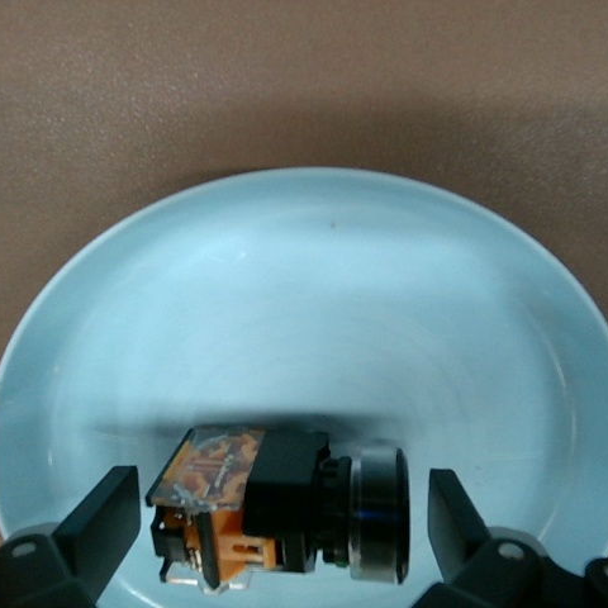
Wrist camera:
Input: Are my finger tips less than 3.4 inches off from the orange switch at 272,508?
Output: yes
